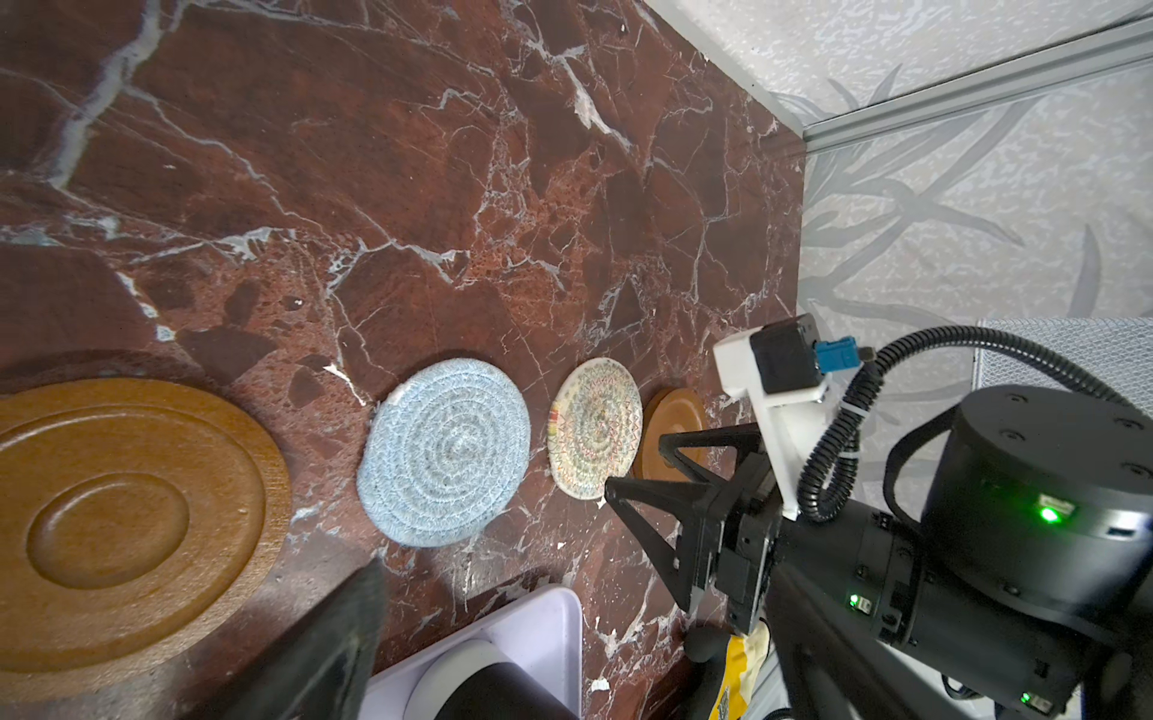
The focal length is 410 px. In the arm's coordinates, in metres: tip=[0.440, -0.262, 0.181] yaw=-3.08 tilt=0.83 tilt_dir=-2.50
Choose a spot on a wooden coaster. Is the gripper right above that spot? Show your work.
Wooden coaster: pixel (146, 491)
Where the gripper would land: (362, 450)
Gap right in the picture ≈ -0.078 m
Gap up in the picture ≈ -0.001 m
Picture right, in the arm's axes = (cos(yaw), sin(yaw)) = (cos(-3.08), sin(-3.08)) = (-0.998, -0.062)
Picture up, in the arm's axes = (-sin(yaw), cos(yaw)) = (0.062, -0.998)
Move = gap right * picture right + gap up * picture up = -0.078 * (-0.998, -0.062) + (-0.001) * (0.062, -0.998) = (0.078, 0.006) m
New position = tip + move = (0.440, -0.262) + (0.078, 0.006) = (0.518, -0.256) m
Distance to move = sqrt(0.078^2 + 0.006^2) = 0.078 m
Lined up (within 0.02 m)? 0.078 >= 0.02, so no
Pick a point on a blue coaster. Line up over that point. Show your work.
Blue coaster: pixel (446, 451)
Where the gripper would land: (362, 450)
Gap right in the picture ≈ 0.045 m
Gap up in the picture ≈ -0.008 m
Picture right, in the arm's axes = (cos(yaw), sin(yaw)) = (cos(-3.08), sin(-3.08)) = (-0.998, -0.062)
Picture up, in the arm's axes = (-sin(yaw), cos(yaw)) = (0.062, -0.998)
Move = gap right * picture right + gap up * picture up = 0.045 * (-0.998, -0.062) + (-0.008) * (0.062, -0.998) = (-0.045, 0.005) m
New position = tip + move = (0.440, -0.262) + (-0.045, 0.005) = (0.395, -0.257) m
Distance to move = sqrt((-0.045)^2 + 0.005^2) = 0.045 m
Already lined up (within 0.02 m)? 0.045 >= 0.02, so no
